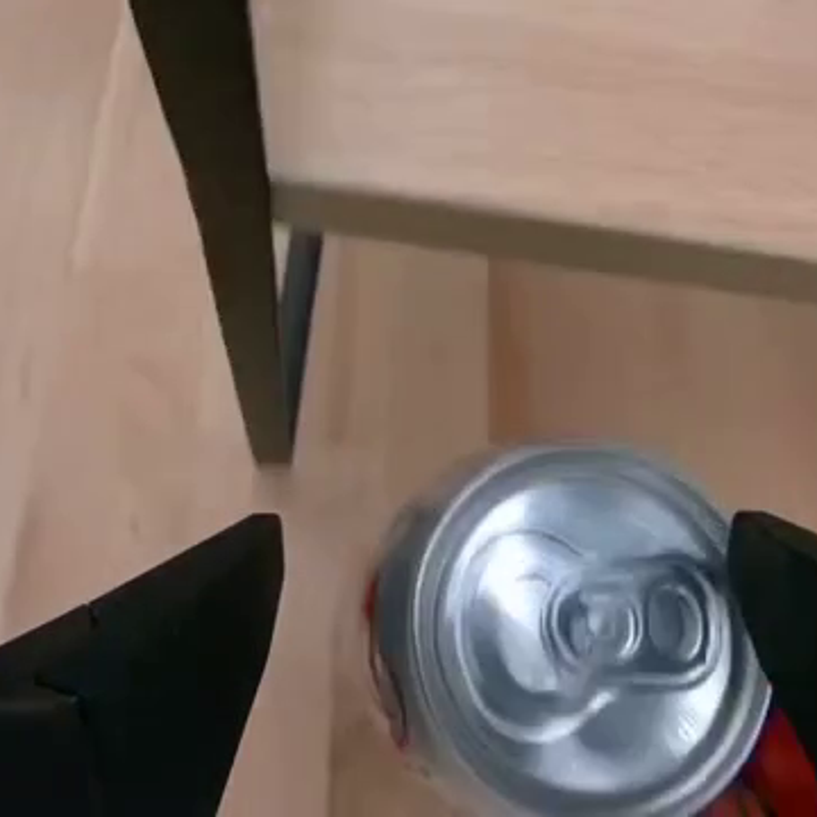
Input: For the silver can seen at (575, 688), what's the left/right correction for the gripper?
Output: For the silver can seen at (575, 688): 0.9 centimeters right.
